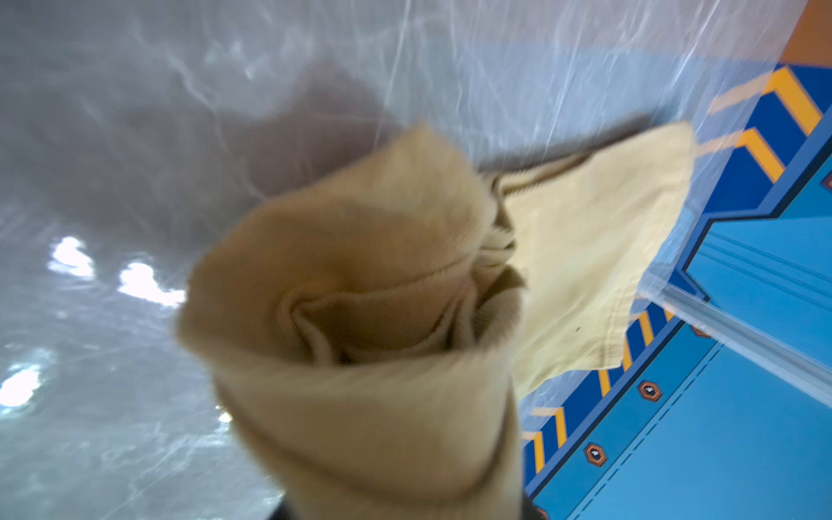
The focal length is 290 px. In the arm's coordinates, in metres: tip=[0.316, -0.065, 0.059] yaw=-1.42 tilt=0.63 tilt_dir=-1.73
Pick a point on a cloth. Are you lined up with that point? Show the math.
Cloth: pixel (362, 446)
Where the gripper would land if it went straight down: (345, 322)
Offset right in the image ~ -0.019 m (as if seen from straight overhead; perspective puts the point's pixel right of the landing spot)
Offset up in the image ~ 0.031 m (as if seen from straight overhead; perspective puts the point's pixel below the landing spot)
Image right, in the arm's axes = (cos(yaw), sin(yaw)) = (cos(-1.42), sin(-1.42)) = (0.150, -0.989)
Image up, in the arm's axes = (-sin(yaw), cos(yaw)) = (0.989, 0.150)
Move = offset right * image right + offset up * image up = -0.019 * (0.150, -0.989) + 0.031 * (0.989, 0.150) = (0.028, 0.023) m
New position = tip + move = (0.316, -0.065) + (0.028, 0.023) = (0.344, -0.042) m
Length of the move = sqrt(0.028**2 + 0.023**2) = 0.036 m
Lined up (within 0.02 m)? 0.036 >= 0.02, so no
